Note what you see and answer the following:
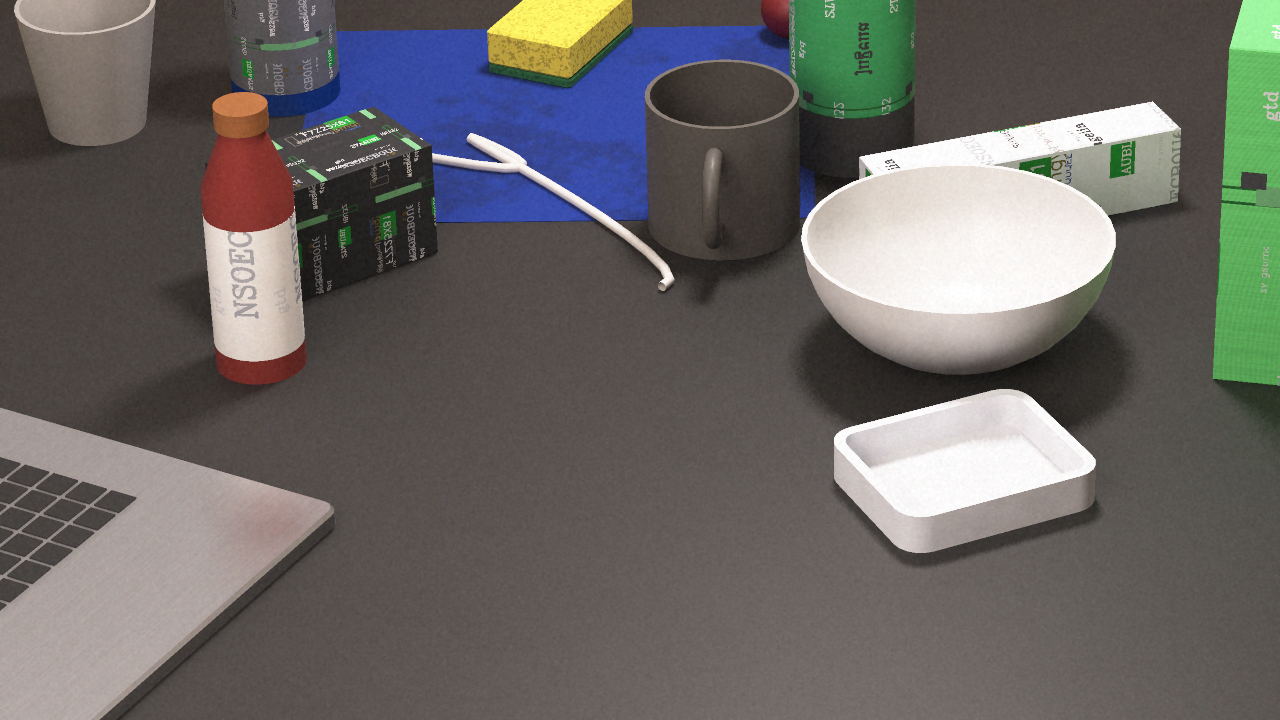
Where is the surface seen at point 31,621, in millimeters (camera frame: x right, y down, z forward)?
(-307, 132, 2092)

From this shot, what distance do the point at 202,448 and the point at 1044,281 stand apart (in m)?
0.488

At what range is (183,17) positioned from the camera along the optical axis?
8.949 feet

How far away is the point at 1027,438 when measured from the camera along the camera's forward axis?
223.6cm

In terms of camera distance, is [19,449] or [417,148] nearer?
[19,449]

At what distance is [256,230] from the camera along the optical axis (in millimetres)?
2265

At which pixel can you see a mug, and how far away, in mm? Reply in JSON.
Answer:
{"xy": [723, 159], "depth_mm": 2388}

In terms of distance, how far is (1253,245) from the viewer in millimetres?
2242

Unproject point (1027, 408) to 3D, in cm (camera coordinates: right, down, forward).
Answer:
(20.9, 2.6, 222.9)

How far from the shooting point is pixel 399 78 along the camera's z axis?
2640mm

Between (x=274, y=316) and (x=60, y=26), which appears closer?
(x=274, y=316)

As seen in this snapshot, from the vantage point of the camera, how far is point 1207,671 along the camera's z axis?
204.8 centimetres

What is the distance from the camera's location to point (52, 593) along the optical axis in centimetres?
211.4

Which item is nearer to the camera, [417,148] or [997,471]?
[997,471]

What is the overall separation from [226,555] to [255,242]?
209mm

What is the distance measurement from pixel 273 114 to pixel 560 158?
19.3 cm

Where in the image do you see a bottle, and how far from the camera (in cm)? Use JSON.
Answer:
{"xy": [251, 247], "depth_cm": 227.0}

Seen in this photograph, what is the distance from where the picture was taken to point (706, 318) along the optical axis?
7.757 feet

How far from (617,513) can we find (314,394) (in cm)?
21.4
